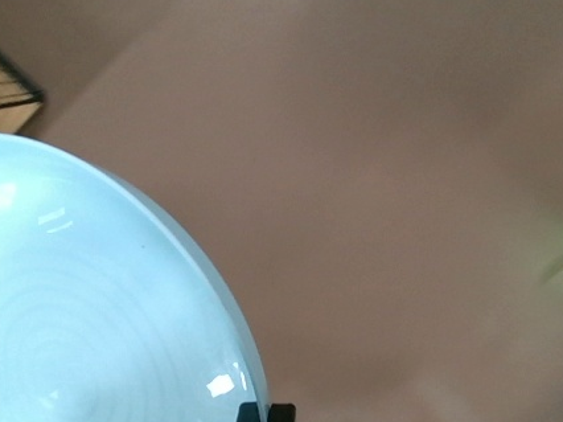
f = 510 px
Q: Which is nearer to us in this shot, the point at (271, 138) or the point at (114, 184)?
Options: the point at (271, 138) | the point at (114, 184)
A: the point at (114, 184)
Q: Which is nearer to us in this shot, the point at (64, 156) or the point at (372, 53)?
Options: the point at (64, 156) | the point at (372, 53)
A: the point at (64, 156)
Q: Which is nearer to us in this shot, the point at (274, 339) or the point at (439, 48)?
Options: the point at (274, 339) | the point at (439, 48)
A: the point at (439, 48)
